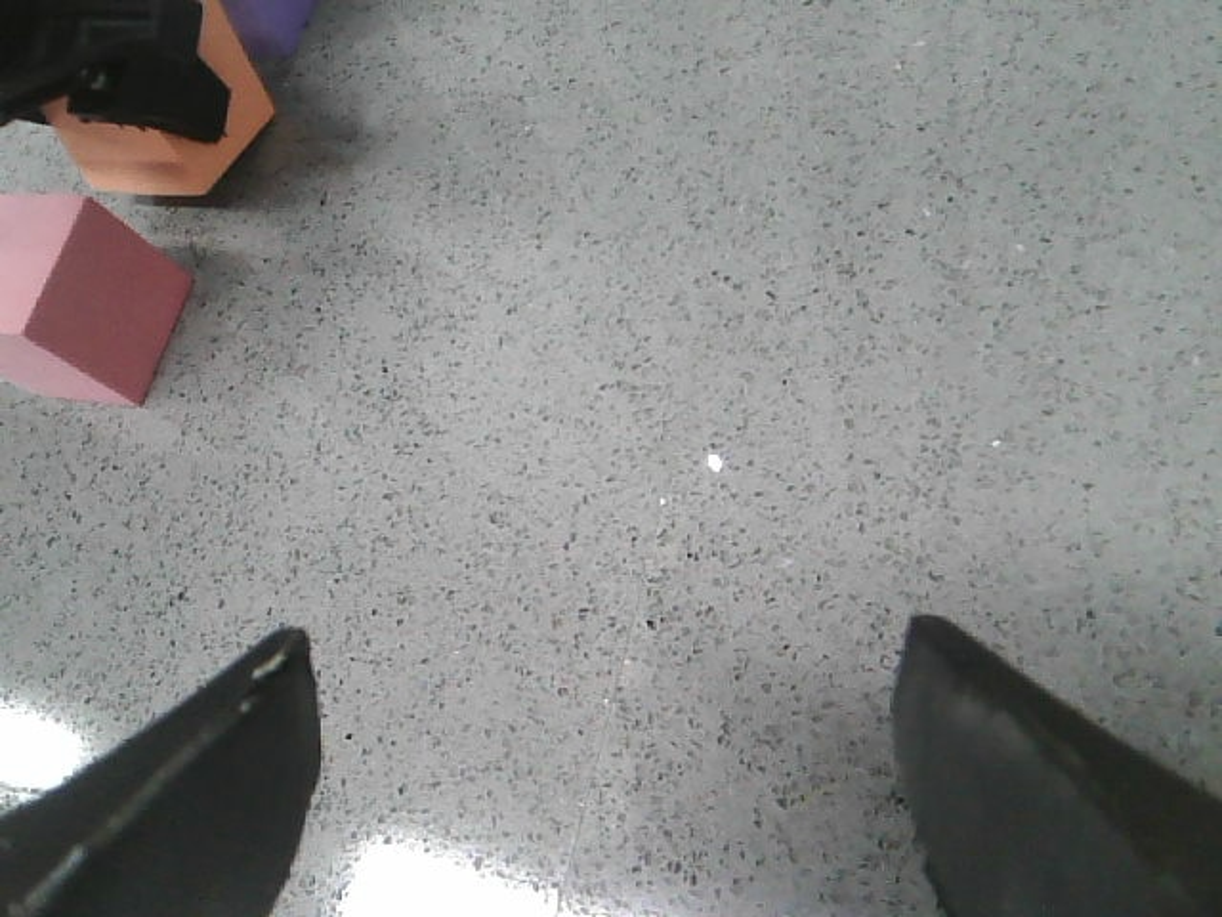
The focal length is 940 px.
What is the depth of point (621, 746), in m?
0.28
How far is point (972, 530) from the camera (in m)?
0.27
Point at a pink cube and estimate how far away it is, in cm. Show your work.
Position in the image: (90, 297)
Endpoints: (95, 203), (95, 400)
Size in pixels = 400 - 203 = 197 px
True size ≈ 7.7 cm
Depth = focal length × true size / size in pixels = 940 × 7.7 / 197 = 36.7 cm
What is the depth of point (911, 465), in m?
0.28
